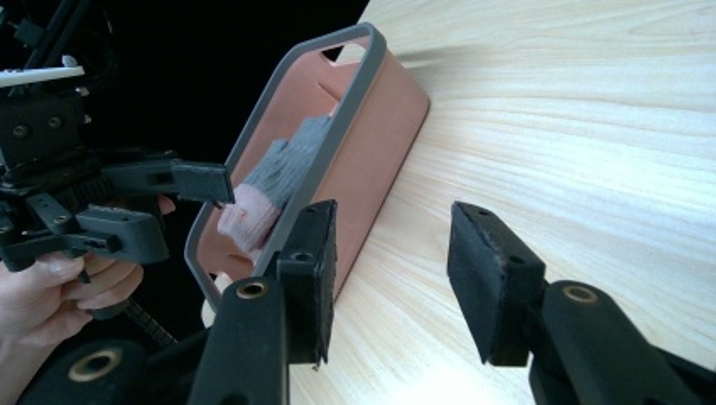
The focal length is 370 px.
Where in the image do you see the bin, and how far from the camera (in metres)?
(372, 144), 0.306 metres

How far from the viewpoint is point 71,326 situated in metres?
0.253

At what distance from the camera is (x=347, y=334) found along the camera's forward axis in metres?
0.303

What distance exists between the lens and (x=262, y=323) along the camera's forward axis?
0.202 feet

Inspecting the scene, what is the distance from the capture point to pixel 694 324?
157mm

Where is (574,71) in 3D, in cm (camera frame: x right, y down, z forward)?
(14.8, -8.9, 24.8)

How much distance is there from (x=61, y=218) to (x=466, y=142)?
0.263 meters

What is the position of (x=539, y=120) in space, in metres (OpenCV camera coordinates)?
(0.126, -0.057, 0.253)

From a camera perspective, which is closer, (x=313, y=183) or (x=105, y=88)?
(x=313, y=183)

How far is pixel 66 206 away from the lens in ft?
0.687

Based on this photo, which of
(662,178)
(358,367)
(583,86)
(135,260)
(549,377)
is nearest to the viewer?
(549,377)

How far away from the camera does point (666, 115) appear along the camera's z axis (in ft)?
0.646

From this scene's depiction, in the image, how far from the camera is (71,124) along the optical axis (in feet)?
0.758

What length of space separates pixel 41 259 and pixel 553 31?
14.39 inches

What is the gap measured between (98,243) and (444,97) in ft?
0.933

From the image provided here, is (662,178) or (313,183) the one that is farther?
(313,183)

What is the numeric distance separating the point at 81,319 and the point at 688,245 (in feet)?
1.198

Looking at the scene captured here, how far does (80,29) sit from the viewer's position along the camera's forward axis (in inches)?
30.36
